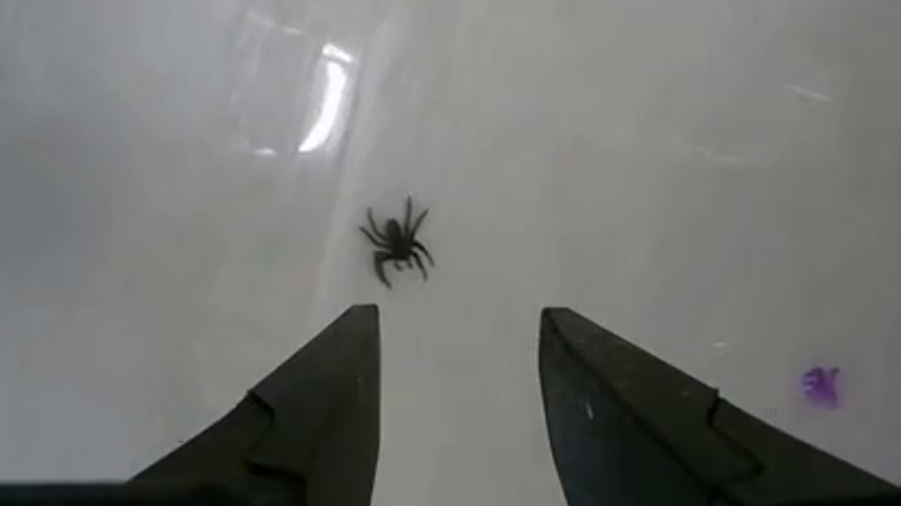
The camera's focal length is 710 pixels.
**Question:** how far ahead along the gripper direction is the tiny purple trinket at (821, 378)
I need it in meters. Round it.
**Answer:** That'd be 0.20 m.

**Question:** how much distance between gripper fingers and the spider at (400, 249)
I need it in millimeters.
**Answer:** Roughly 165 mm.

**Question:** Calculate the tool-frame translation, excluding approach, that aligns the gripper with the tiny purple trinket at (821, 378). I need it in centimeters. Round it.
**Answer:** The sideways and vertical offset from the gripper's axis to the tiny purple trinket at (821, 378) is 20 cm to the right and 14 cm down.

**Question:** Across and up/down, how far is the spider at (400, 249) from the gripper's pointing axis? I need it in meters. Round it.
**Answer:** To line the gripper up with the spider at (400, 249) in its own frame, it should move 0.01 m to the left and 0.05 m down.

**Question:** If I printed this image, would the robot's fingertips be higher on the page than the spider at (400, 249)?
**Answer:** No.

